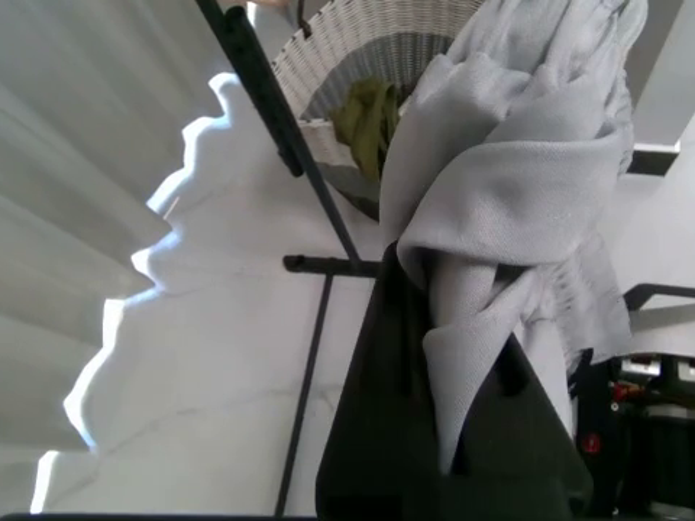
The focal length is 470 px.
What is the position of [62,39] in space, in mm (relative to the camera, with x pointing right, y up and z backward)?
(-610, 476, -1049)

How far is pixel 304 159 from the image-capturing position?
30.60 inches

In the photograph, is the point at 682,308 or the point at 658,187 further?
the point at 658,187

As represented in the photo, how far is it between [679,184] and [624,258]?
258mm

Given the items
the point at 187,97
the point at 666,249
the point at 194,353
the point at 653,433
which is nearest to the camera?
the point at 653,433

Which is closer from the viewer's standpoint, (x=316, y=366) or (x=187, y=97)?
(x=316, y=366)

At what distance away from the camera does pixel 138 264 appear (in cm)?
133.4

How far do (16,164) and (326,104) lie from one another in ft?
2.143

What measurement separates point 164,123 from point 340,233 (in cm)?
71.9

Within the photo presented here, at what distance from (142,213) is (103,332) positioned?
330 millimetres

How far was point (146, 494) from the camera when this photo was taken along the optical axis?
3.604ft

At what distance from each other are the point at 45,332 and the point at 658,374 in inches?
50.18

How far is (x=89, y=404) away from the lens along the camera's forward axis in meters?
1.230

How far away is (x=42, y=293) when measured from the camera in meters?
1.099

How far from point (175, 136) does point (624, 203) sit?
126.9 centimetres

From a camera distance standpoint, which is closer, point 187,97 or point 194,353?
point 194,353

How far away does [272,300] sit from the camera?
122.9 centimetres

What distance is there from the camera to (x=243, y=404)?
3.722 ft

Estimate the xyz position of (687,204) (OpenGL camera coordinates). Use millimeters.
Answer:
(836, 138, -1089)

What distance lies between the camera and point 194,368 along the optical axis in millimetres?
1205

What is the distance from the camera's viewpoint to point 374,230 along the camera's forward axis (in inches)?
48.74

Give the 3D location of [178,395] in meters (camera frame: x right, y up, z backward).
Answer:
(-0.412, -0.333, -1.184)

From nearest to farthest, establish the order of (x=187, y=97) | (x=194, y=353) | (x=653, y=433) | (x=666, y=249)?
(x=653, y=433) < (x=666, y=249) < (x=194, y=353) < (x=187, y=97)
